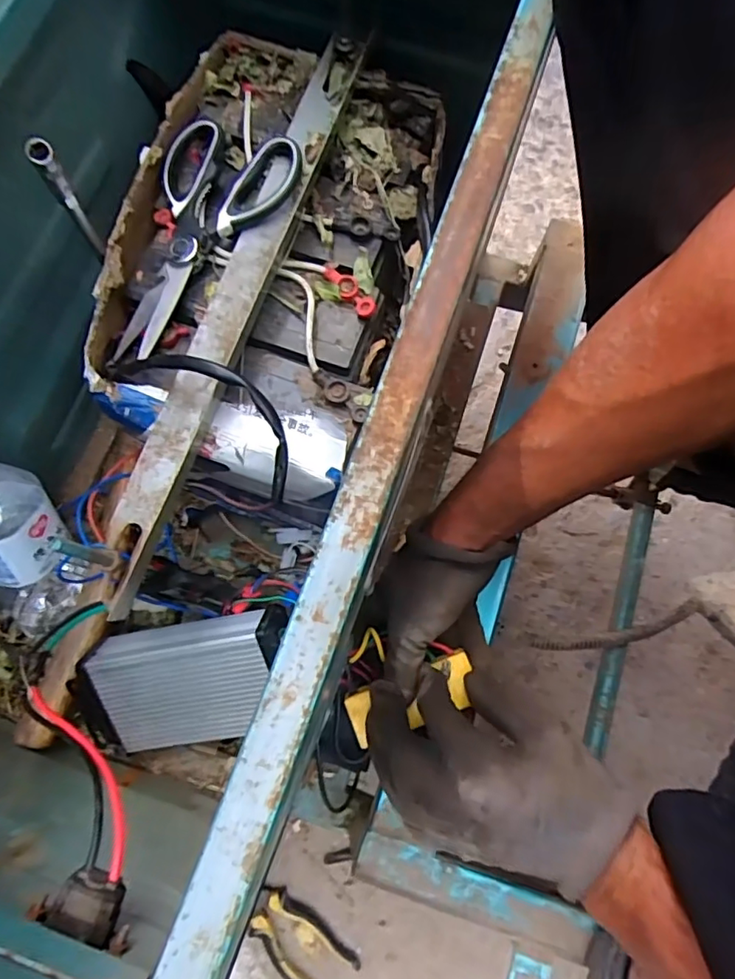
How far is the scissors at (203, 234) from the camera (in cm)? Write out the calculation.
Edges: (299, 146), (110, 362)
Real size across the line of sight ≈ 20.3 cm
Size in pixels = √((299 - 110)² + (362 - 146)²) = 287 px
Focal length ≈ 570 px
Distance from the camera = focal length · real size / size in pixels = 570 · 20.3 / 287 = 40.3 cm
